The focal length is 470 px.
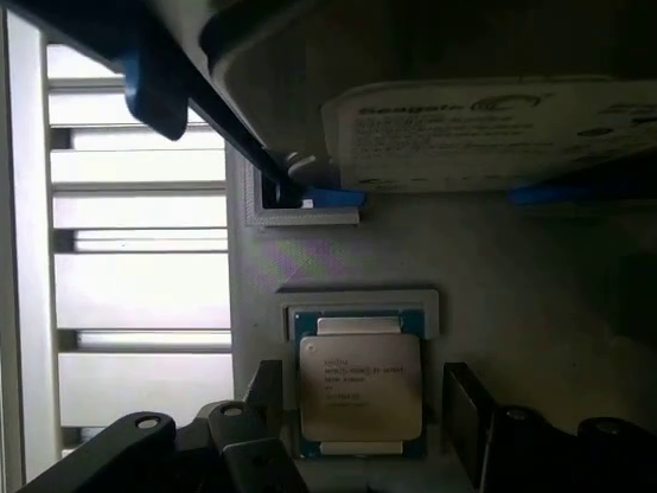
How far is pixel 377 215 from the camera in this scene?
0.17 metres

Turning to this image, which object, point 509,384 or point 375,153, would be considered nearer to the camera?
point 375,153

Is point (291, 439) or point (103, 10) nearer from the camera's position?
point (103, 10)

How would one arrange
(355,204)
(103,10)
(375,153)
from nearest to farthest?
(103,10), (375,153), (355,204)

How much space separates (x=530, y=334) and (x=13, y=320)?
202mm

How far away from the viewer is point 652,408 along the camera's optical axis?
170 mm

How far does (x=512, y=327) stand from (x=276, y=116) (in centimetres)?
14.1

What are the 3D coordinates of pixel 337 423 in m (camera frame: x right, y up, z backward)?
(0.003, -0.061, -0.161)

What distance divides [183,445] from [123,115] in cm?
13.3

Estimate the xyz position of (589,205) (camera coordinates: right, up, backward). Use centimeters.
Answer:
(8.8, 1.4, -15.7)

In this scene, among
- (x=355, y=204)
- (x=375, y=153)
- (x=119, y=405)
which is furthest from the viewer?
(x=119, y=405)

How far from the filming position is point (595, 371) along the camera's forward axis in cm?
17.1

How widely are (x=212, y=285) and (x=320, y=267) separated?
4.3 centimetres

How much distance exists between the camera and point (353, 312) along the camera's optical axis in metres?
0.16

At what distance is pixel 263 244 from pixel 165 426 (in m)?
0.09

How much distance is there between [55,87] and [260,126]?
0.515ft

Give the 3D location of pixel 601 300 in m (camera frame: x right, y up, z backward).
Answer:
(0.099, -0.020, -0.169)

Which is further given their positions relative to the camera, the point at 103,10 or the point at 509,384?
the point at 509,384

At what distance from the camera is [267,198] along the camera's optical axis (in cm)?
13.7

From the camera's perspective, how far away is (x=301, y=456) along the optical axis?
0.17m

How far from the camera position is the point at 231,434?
95mm

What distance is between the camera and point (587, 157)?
9.4cm

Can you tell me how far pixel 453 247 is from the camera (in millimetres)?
170
